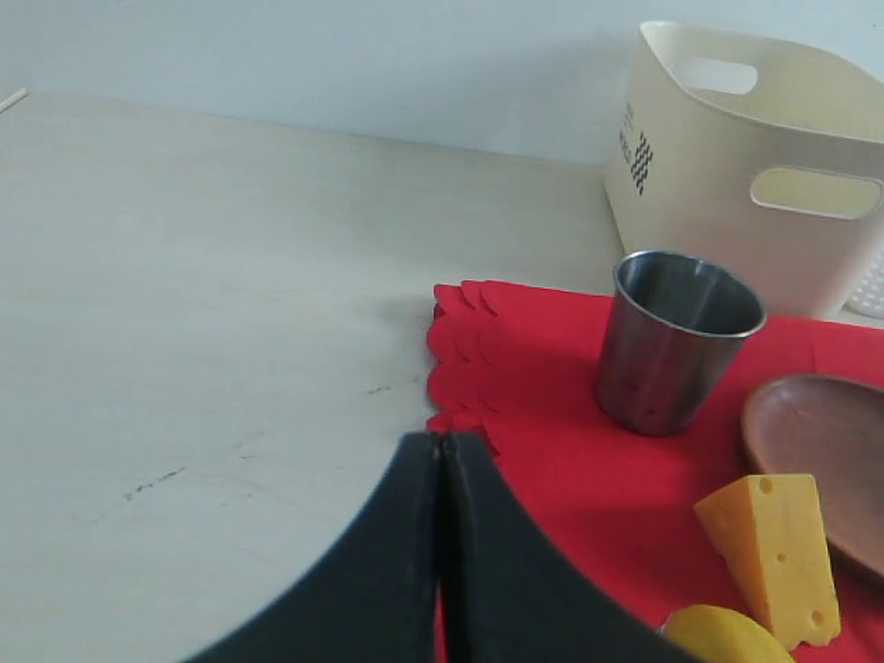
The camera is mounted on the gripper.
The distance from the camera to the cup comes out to 0.32 m.
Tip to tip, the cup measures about 0.10 m.
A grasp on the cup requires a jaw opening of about 0.06 m.
